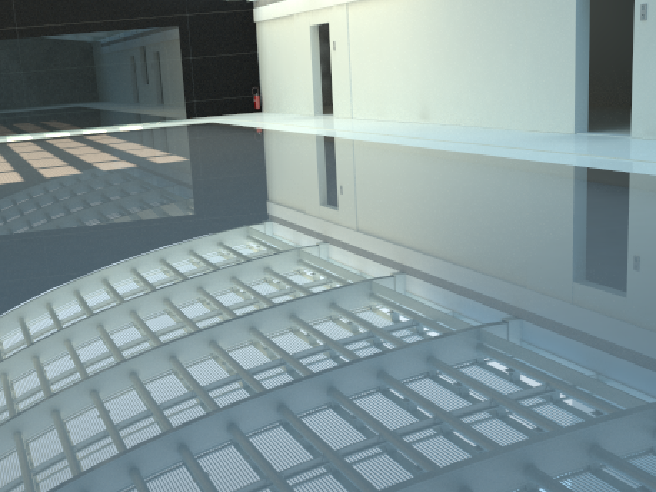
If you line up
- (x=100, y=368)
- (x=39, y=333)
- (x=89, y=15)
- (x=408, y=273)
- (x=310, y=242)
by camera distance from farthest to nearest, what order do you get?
(x=89, y=15), (x=310, y=242), (x=408, y=273), (x=39, y=333), (x=100, y=368)

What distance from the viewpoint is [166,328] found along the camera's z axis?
7829mm

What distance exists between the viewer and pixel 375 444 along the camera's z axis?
512 cm

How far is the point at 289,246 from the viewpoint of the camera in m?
11.0

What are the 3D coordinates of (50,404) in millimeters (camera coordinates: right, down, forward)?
(-1377, 767, 6112)

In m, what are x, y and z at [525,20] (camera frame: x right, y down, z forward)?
(3.27, -3.65, 22.54)

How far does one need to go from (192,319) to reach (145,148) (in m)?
19.6

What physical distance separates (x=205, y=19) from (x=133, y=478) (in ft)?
118

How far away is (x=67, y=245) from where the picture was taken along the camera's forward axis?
12211 mm

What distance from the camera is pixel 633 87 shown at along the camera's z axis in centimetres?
1919

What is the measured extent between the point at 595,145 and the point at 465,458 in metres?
14.2

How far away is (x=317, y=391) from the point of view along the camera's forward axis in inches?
238

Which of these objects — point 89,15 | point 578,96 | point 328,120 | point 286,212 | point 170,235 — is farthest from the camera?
point 89,15

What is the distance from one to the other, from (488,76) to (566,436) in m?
19.5

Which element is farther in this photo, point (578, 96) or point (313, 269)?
point (578, 96)

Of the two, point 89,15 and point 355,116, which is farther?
point 89,15

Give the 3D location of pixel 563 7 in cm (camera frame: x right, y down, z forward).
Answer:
(365, -360, 2111)

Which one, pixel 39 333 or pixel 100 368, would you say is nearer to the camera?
pixel 100 368

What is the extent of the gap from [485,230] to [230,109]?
97.9 feet

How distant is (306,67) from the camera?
35.3m

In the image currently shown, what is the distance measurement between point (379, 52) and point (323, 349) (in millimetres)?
23299

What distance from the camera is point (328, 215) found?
13.1 m

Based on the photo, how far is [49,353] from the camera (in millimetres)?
7296
